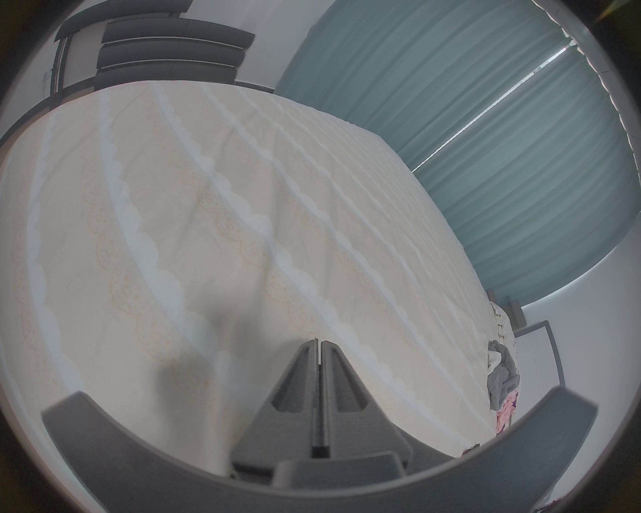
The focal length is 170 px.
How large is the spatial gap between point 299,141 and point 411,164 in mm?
1291

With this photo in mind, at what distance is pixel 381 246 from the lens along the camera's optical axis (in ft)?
0.75

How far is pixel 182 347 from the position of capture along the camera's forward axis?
68 millimetres

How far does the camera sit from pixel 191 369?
66 millimetres

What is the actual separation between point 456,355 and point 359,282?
27.7 cm

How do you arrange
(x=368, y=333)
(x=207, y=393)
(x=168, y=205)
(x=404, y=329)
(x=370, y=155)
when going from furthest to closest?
(x=370, y=155) > (x=404, y=329) > (x=368, y=333) > (x=168, y=205) > (x=207, y=393)

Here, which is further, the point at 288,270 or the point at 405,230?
the point at 405,230

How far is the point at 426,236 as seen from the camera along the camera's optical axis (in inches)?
16.04

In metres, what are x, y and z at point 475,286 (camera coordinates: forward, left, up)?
(0.684, -0.783, -0.146)

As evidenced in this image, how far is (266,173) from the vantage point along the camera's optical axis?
0.542 ft

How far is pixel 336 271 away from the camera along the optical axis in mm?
158

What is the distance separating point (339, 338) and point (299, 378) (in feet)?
0.23

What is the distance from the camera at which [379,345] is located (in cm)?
14.8

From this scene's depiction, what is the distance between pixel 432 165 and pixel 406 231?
47.22 inches

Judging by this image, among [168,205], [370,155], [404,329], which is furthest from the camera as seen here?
[370,155]

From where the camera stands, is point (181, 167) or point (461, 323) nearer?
point (181, 167)

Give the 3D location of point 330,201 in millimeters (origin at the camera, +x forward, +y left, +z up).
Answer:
(208, -12, 69)

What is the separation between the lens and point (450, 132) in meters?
0.89

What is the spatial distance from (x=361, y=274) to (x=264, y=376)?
5.05 inches

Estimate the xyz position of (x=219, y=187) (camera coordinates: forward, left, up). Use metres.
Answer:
(0.125, 0.083, 0.057)

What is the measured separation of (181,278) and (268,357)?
6.9cm

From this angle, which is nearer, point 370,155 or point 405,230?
point 405,230

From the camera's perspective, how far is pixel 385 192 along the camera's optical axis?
0.37 m
